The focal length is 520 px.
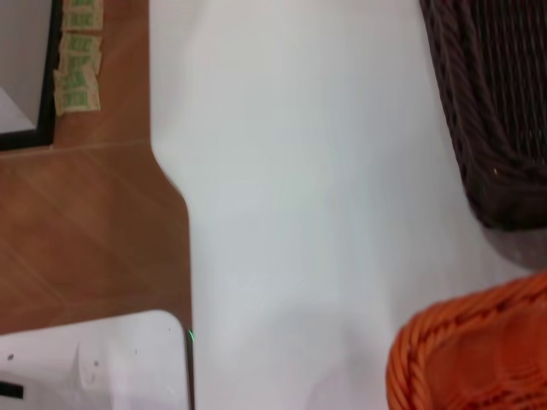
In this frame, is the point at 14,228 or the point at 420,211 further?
the point at 14,228

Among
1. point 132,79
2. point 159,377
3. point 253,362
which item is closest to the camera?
point 253,362

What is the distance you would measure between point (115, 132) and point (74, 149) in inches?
3.74

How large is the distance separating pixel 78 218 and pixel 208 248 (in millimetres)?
845

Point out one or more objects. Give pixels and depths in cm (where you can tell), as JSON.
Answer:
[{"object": "orange basket", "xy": [470, 359]}, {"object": "brown wooden floor", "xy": [86, 230], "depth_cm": 106.8}, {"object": "brown basket", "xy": [496, 112]}]

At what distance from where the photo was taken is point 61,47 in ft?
4.170

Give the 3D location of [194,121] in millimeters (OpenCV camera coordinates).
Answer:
(-59, -59, 363)

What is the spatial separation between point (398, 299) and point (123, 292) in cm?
80.5

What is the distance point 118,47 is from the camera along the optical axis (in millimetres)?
1259

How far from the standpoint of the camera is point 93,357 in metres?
0.767

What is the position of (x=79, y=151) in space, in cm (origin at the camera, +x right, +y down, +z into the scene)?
(-44.0, -12.1, 115.0)

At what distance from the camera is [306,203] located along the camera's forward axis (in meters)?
0.331

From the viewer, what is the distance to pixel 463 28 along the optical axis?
0.262 m

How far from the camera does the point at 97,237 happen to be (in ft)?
3.477

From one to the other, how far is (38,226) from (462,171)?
0.973 m

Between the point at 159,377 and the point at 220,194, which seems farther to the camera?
the point at 159,377

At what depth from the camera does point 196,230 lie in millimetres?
328

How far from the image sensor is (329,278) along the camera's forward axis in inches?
12.21
